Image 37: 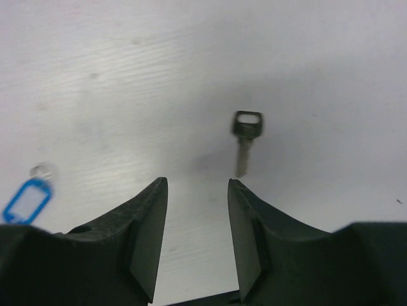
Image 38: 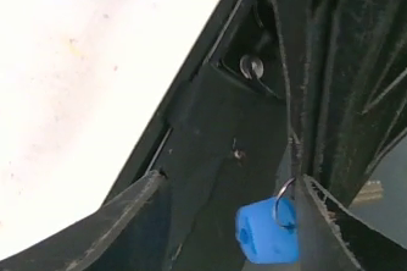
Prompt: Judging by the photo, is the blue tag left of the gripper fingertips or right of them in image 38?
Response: Right.

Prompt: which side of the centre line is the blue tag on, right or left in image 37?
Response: Left.

